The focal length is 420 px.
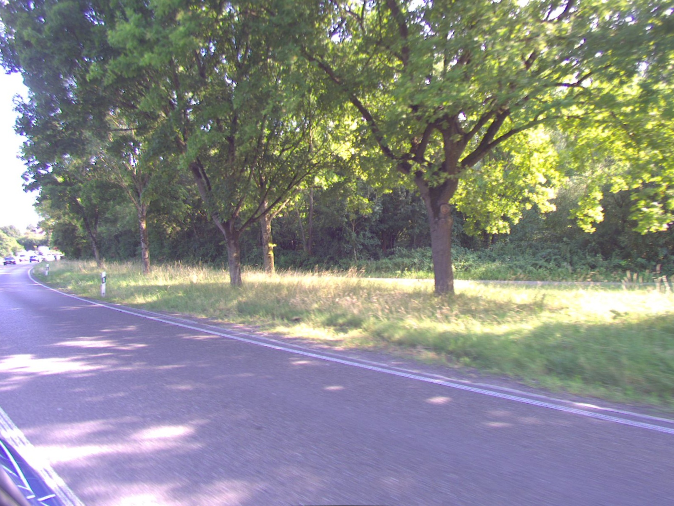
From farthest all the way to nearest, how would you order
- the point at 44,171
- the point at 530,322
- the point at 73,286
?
the point at 44,171
the point at 73,286
the point at 530,322

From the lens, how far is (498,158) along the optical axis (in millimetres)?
17836

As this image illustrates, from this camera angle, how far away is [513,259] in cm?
2658

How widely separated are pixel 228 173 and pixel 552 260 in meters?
19.7

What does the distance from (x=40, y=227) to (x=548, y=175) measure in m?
78.1

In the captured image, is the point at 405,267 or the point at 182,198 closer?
the point at 405,267

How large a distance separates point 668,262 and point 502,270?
803 centimetres

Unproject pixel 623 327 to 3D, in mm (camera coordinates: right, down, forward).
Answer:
(5208, 1310, 7542)

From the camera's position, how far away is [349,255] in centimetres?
3360

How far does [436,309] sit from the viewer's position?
11078 mm

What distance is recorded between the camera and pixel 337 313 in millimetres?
9797

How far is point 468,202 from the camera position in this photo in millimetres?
14835

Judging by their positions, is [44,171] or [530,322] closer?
[530,322]

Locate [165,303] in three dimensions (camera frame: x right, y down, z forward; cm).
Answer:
(-558, 160, 1382)

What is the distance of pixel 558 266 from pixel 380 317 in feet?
63.3

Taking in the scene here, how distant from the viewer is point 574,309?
10384mm

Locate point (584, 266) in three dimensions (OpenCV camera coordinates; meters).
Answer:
(13.47, 0.70, 22.60)

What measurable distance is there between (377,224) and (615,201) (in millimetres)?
15580

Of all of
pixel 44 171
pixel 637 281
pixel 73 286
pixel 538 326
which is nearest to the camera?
pixel 538 326

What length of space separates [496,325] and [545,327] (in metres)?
0.90

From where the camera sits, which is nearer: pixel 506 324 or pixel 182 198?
pixel 506 324

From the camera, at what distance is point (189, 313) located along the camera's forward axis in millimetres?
11689

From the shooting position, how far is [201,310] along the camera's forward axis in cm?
1213
